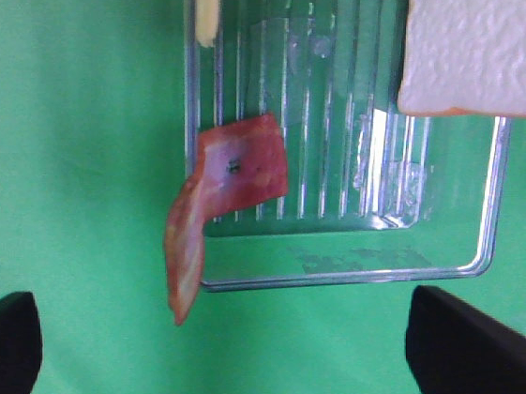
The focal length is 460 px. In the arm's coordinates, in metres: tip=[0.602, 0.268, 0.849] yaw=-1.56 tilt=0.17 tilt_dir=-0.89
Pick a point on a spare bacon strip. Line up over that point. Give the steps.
Spare bacon strip: pixel (221, 184)
Spot straight below the gripper: (205, 259)
Gap right in the picture ≈ 0.016 m
Gap up in the picture ≈ 0.011 m
Picture right, in the arm's axes = (cos(yaw), sin(yaw)) = (cos(-1.56), sin(-1.56)) = (0.011, -1.000)
Picture up, in the arm's axes = (-sin(yaw), cos(yaw)) = (1.000, 0.011)
Move = gap right * picture right + gap up * picture up = 0.016 * (0.011, -1.000) + 0.011 * (1.000, 0.011) = (0.011, -0.016) m
Goal = tip + move = (0.602, 0.268) + (0.011, -0.016) = (0.613, 0.252) m
Length of the move = sqrt(0.011^2 + (-0.016)^2) = 0.019 m
Already lined up (within 0.02 m)? 0.019 < 0.02, so yes
